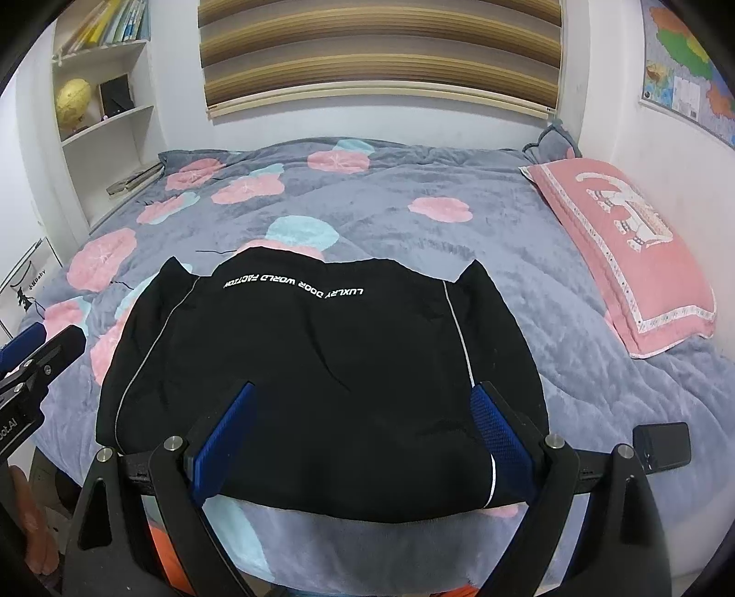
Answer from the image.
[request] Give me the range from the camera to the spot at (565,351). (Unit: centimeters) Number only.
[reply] 33.9
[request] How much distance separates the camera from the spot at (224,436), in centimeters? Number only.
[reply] 7.8
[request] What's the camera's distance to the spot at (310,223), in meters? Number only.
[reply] 0.585
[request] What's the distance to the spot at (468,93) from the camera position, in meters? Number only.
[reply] 0.738
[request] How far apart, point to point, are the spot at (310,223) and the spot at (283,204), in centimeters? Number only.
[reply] 13.5
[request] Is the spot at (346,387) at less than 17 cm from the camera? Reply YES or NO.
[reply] NO.
